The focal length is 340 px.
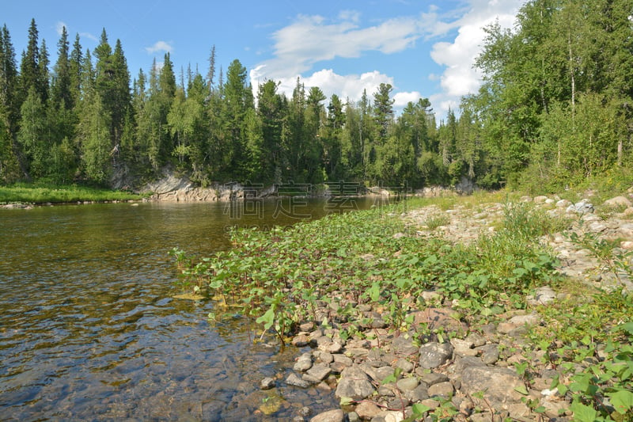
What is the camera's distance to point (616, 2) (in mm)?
20953

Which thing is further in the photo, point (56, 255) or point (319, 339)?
point (56, 255)

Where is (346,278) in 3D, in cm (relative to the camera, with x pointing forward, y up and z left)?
(899, -177, -78)

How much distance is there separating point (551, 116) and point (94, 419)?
77.6 ft

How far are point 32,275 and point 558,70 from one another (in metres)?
30.2

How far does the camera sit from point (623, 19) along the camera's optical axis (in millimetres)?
20922

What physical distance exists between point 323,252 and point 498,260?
6.17 m

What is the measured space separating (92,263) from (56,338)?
6.82 metres

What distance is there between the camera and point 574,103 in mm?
20672

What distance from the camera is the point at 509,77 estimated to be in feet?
87.3

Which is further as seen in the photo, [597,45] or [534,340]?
[597,45]

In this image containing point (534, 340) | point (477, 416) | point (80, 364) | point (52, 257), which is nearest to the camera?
point (477, 416)

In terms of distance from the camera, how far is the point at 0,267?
484 inches

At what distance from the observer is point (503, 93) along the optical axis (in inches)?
1023

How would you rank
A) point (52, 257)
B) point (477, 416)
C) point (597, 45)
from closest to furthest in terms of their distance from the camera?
point (477, 416) → point (52, 257) → point (597, 45)

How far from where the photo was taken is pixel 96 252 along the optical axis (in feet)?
48.2

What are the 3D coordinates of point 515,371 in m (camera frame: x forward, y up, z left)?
(4.54, -2.14, -2.65)

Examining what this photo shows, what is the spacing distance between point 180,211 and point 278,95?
48.5m

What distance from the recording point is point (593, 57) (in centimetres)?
2183

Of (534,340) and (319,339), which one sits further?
(319,339)

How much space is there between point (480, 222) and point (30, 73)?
8344 centimetres

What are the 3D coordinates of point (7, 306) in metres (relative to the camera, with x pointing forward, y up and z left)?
(8.62, -2.40, 7.81)

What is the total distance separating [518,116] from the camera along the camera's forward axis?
24.8 m
